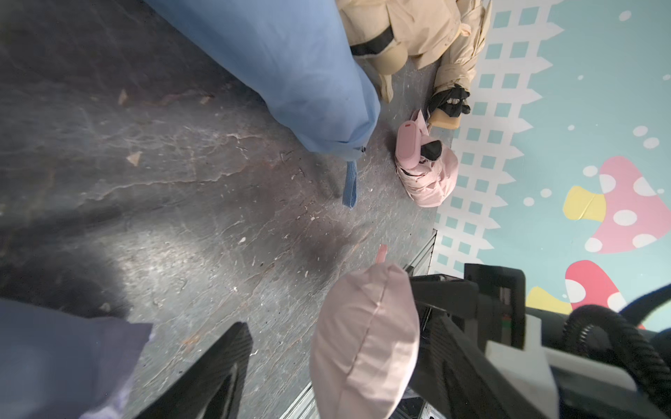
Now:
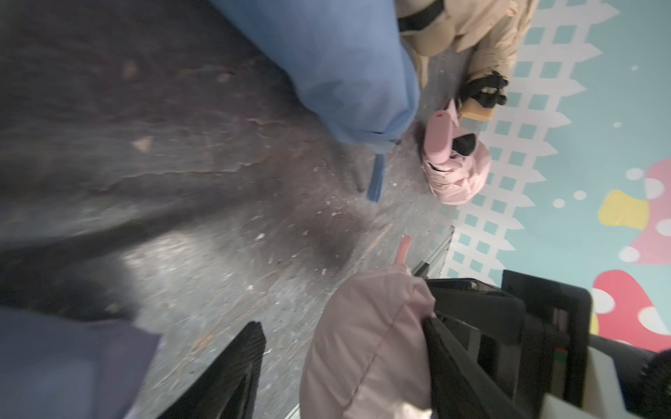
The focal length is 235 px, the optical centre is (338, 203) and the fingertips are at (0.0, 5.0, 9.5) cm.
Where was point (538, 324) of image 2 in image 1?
[488, 300]
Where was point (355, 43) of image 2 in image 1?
[314, 69]
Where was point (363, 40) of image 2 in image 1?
[321, 66]
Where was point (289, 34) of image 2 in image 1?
[256, 63]
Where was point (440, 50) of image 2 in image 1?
[398, 69]
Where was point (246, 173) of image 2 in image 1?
[227, 182]
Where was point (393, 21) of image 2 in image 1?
[347, 48]
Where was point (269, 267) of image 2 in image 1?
[252, 269]
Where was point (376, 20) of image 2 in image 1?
[331, 49]
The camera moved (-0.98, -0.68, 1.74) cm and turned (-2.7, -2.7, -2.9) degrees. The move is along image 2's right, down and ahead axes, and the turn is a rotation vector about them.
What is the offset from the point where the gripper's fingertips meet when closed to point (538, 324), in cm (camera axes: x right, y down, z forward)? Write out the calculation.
Same point in image 1: (488, 300)
Lens distortion: small
Corrected for the turn = (488, 300) rotated by (2.7, 2.7, 2.9) degrees = (496, 298)
Disparity in x = 496 - 538 = -42 px
Pixels from centre = 496 - 338 = 158 px
Depth = (focal length * move right - pixels from centre * move ahead) / disparity = (235 * (-0.98) - 158 * 1.74) / (-42) = (-230.3 - 274.92) / (-42) = -505.22 / (-42) = 12.0 cm
Right of the camera ~ 10.2 cm
Down from the camera ~ 5.8 cm
Offset = (right, down, depth) - fingertips = (10.2, 5.8, 12.0) - (0.0, 5.0, 9.5) = (10.2, 0.8, 2.5) cm
Between the fingers? no
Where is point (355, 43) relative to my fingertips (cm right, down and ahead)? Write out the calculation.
Same point in image 1: (314, 69)
Lens distortion: small
Corrected for the turn = (314, 69) rotated by (2.7, 2.7, 2.9) degrees = (332, 54)
Disparity in x = 332 - 355 = -23 px
Pixels from centre = 332 - 338 = -6 px
Depth = (focal length * move right - pixels from centre * move ahead) / disparity = (235 * (-0.98) - (-6) * 1.74) / (-23) = (-230.3 - (-10.44)) / (-23) = -219.86 / (-23) = 9.6 cm
Right of the camera ~ 0.7 cm
Down from the camera ~ -6.1 cm
Offset = (right, down, depth) - fingertips = (0.7, -6.1, 9.6) - (0.0, 5.0, 9.5) = (0.7, -11.1, 0.1) cm
Between the fingers? no
